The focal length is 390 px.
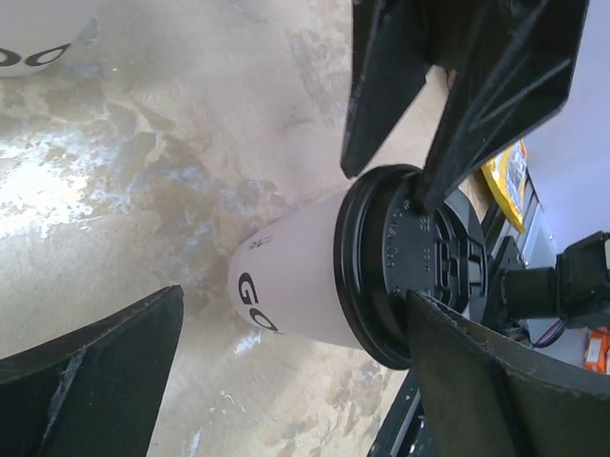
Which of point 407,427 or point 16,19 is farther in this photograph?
point 407,427

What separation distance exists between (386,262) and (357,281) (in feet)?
0.043

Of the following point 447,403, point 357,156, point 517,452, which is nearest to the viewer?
point 517,452

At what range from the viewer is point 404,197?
16.0 cm

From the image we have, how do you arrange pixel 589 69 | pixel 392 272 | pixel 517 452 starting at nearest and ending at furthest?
pixel 517 452, pixel 392 272, pixel 589 69

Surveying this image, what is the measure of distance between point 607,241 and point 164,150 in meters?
0.440

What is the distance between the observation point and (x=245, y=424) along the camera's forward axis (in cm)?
22.5

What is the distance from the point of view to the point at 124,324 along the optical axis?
0.104m

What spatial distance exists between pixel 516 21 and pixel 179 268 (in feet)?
0.613

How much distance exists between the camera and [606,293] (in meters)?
0.383

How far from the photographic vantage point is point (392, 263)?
0.149 meters

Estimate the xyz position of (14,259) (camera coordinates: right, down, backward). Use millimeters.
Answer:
(-123, 13, -166)

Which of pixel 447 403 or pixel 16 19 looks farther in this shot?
pixel 16 19

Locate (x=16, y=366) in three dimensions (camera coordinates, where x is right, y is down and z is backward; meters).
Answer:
(-0.056, 0.027, -0.076)

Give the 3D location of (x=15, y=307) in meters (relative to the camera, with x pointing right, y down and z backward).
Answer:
(-0.120, 0.033, -0.163)

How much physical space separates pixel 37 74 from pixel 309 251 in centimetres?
15.2

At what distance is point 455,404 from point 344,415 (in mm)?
208

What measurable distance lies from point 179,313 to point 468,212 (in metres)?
0.143

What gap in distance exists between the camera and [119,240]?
0.644 ft

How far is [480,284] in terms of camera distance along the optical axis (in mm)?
187

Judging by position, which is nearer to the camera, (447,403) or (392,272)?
(447,403)

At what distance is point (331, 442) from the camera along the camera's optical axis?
0.879 ft

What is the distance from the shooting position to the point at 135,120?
213mm
